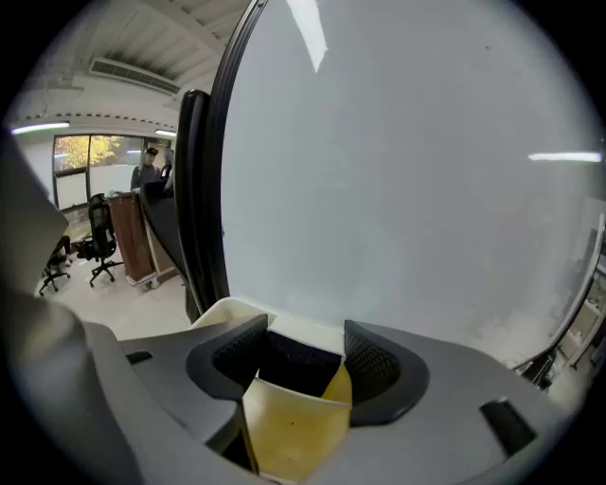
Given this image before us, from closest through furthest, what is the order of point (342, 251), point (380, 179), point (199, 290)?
point (380, 179) → point (342, 251) → point (199, 290)

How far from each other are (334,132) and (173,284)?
176.6 centimetres

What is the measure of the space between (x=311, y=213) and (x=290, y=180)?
2.6 centimetres

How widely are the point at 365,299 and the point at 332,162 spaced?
8.0cm

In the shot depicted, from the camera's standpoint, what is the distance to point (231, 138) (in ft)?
0.265

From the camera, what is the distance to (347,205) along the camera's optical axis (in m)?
0.070

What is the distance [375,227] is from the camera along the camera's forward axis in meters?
0.070

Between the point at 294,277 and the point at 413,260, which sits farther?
the point at 294,277

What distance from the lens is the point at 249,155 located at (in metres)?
0.090

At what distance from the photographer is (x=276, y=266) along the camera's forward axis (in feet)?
0.348

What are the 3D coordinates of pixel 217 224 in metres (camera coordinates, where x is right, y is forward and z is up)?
(-0.064, 0.096, 0.013)

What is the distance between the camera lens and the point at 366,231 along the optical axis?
0.075 m

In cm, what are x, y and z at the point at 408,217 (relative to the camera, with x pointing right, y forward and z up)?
(5.7, 6.8, 1.3)

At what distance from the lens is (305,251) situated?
0.093m

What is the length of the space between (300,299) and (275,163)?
0.091 m

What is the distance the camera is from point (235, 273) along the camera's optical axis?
112 millimetres

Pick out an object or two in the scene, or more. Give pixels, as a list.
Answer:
- cream whiteboard box (227,310)
- eraser (294,427)

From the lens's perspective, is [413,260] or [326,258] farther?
[326,258]
